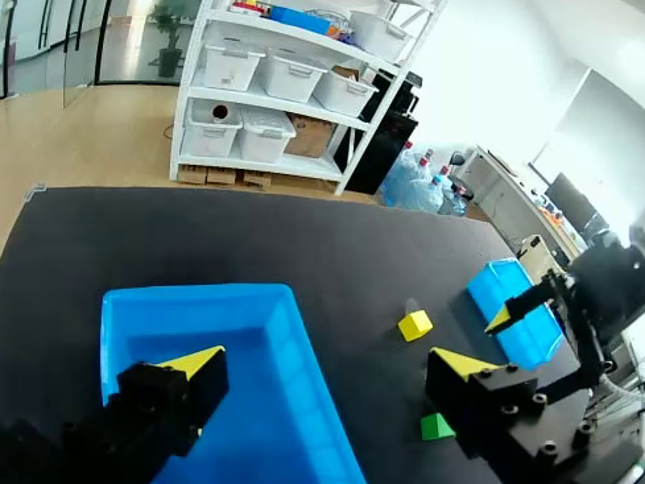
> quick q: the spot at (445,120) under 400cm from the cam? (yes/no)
yes
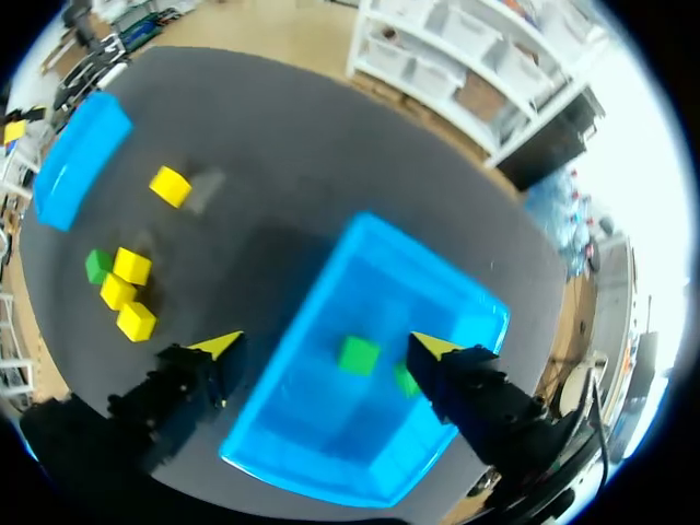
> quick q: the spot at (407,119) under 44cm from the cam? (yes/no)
yes
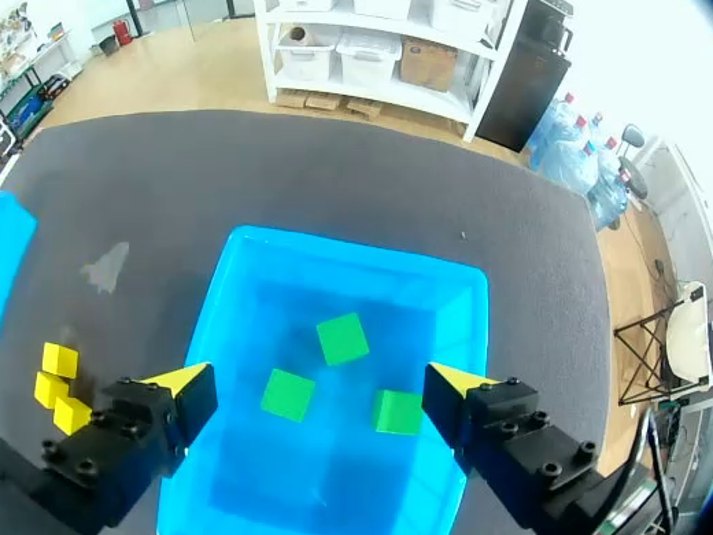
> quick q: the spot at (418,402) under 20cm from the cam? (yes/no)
yes
